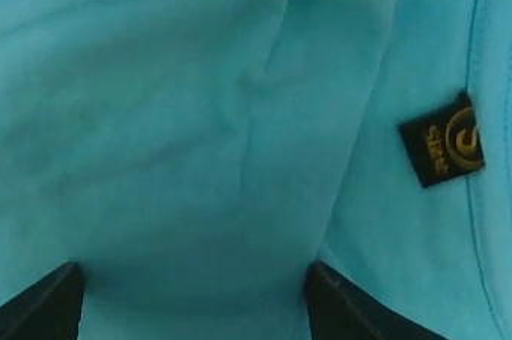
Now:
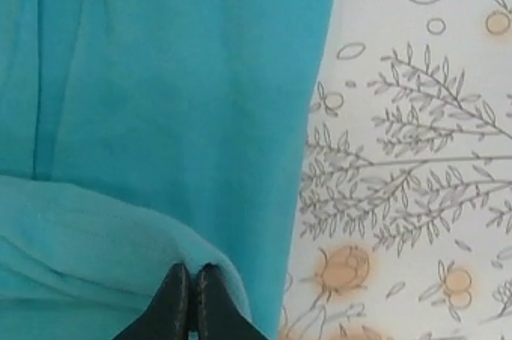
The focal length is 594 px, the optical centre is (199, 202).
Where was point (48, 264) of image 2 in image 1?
out of view
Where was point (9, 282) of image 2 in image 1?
out of view
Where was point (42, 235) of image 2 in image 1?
out of view
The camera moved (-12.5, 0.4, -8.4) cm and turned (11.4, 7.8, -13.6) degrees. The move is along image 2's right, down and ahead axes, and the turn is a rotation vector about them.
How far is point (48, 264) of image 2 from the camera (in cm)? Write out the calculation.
In image 1: out of view, so can't triangulate
Depth by eye ≈ 18.0 cm
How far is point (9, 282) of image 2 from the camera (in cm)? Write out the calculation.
In image 1: out of view, so can't triangulate
Depth by eye ≈ 19.1 cm
